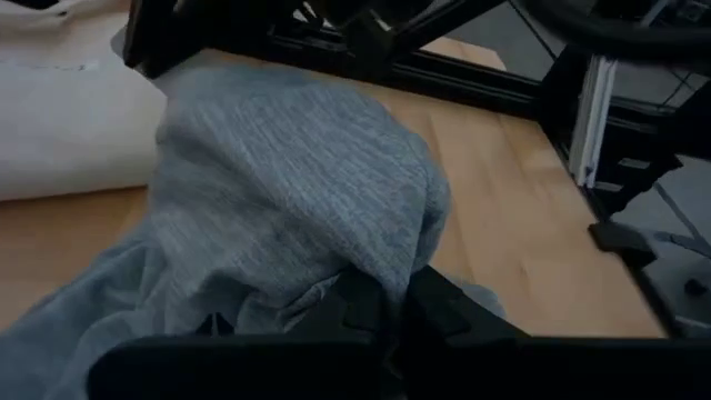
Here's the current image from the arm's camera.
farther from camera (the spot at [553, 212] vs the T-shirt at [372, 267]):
The spot at [553, 212].
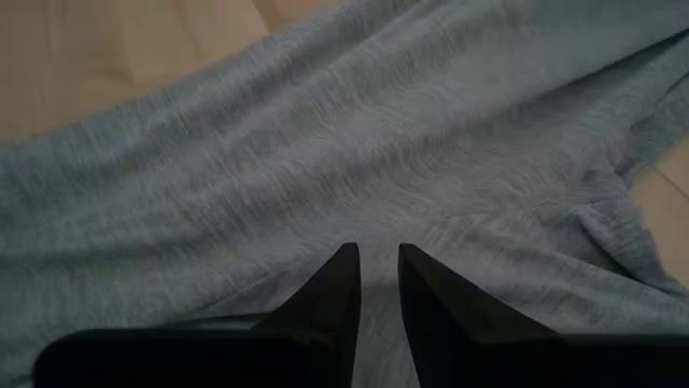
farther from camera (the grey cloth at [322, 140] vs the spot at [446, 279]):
The grey cloth at [322, 140].
